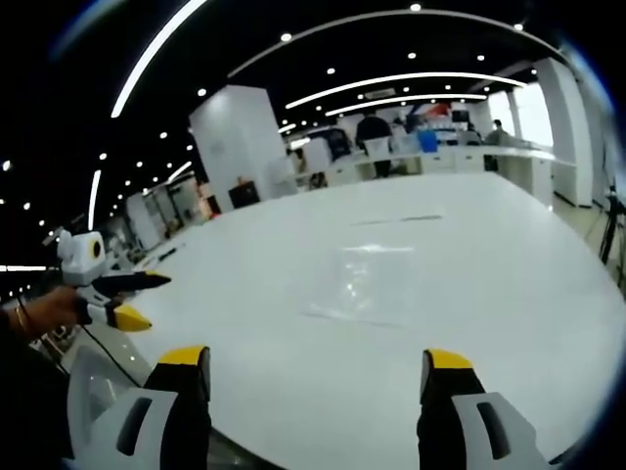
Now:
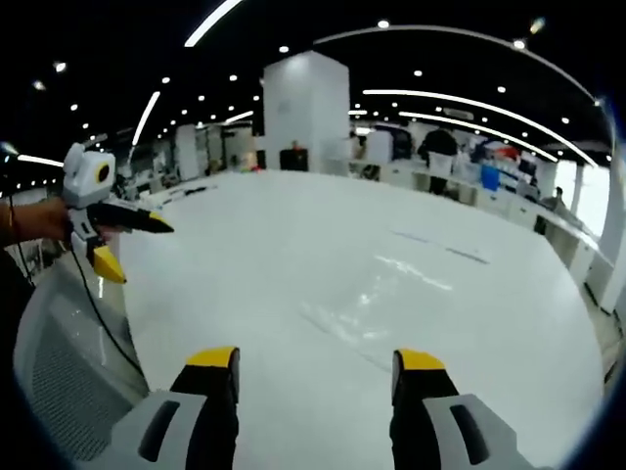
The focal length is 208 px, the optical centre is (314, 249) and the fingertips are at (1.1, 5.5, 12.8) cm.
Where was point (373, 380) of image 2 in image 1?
[381, 339]
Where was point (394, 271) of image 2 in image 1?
[364, 255]
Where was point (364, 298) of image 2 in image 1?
[347, 284]
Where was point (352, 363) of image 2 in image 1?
[358, 332]
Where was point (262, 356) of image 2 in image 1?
[277, 358]
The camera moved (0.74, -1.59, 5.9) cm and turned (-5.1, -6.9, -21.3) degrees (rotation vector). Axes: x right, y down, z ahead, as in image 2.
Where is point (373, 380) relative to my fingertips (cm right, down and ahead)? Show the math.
In image 1: (381, 339)
Lens distortion: too large to triangulate
Depth ≈ 18.1 cm
Right of the camera ≈ 6.2 cm
Down from the camera ≈ 13.7 cm
From the fingertips = (right, down, depth) - fingertips = (6.2, 13.7, 18.1) - (1.1, 5.5, 12.8) = (5.1, 8.2, 5.3) cm
Is that point where the fingertips would close? no
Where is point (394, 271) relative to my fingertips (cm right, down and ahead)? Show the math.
In image 1: (364, 255)
Lens distortion: small
Without the rotation = (364, 255) rotated by (5.1, 6.9, 21.3) degrees = (388, 260)
Shift in y = 260 - 271 = -11 px
Pixels from centre = 260 - 249 = 11 px
Depth = (focal length · move down - pixels from centre · move ahead) / shift = (208 · (-1.59) - 11 · 5.9) / (-11) = (-330.72 - 64.9) / (-11) = -395.62 / (-11) = 36.0 cm
Right of the camera ≈ 14.8 cm
Down from the camera ≈ 4.0 cm
From the fingertips = (right, down, depth) - fingertips = (14.8, 4.0, 36.0) - (1.1, 5.5, 12.8) = (13.7, -1.5, 23.2) cm
Is that point where the fingertips would close? no
